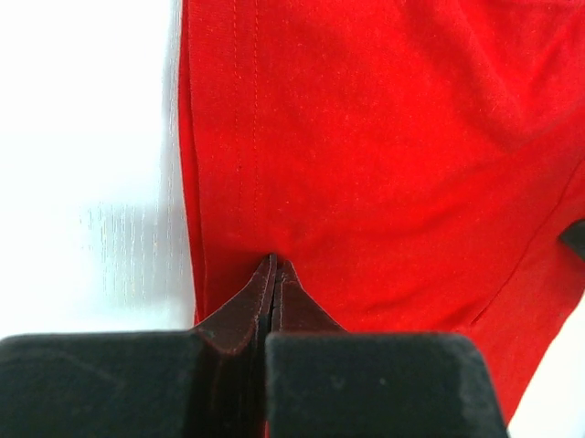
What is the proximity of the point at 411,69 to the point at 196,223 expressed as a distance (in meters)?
0.107

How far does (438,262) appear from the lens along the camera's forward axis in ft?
0.624

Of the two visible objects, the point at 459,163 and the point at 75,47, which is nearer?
the point at 75,47

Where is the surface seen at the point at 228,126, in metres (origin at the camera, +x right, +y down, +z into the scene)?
(-0.022, -0.034, 0.130)

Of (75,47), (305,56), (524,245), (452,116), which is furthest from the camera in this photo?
(524,245)

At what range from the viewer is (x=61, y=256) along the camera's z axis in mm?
126

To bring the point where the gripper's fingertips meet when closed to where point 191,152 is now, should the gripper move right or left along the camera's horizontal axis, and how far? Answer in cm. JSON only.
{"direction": "left", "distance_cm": 2.9}

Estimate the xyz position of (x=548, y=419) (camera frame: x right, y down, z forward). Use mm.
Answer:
(217, 167, 293)

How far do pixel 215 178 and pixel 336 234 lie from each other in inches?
2.34

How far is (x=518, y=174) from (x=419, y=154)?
0.240ft

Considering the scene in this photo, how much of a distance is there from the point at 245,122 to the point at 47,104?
2.42 inches

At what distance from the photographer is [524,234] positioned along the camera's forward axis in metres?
0.207

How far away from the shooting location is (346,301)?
174mm

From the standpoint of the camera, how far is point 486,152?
17.5 cm

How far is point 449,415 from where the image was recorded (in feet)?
0.097

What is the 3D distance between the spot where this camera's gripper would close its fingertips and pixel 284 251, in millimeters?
8

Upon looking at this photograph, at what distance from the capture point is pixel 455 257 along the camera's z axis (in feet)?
0.637

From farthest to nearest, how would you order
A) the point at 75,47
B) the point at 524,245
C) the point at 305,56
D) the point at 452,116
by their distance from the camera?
the point at 524,245 → the point at 452,116 → the point at 305,56 → the point at 75,47

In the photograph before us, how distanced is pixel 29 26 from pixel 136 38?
0.028 m

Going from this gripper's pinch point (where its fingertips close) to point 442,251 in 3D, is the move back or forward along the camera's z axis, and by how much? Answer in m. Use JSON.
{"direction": "forward", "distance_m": 0.039}

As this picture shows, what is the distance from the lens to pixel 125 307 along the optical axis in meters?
0.140

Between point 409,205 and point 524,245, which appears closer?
point 409,205

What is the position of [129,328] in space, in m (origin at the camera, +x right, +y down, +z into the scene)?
(-0.064, 0.044, 0.144)

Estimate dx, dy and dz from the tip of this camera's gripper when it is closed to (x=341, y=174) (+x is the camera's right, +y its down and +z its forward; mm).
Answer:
(28, -38, 1)

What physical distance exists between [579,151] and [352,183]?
0.484 ft

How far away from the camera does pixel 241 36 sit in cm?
12.2
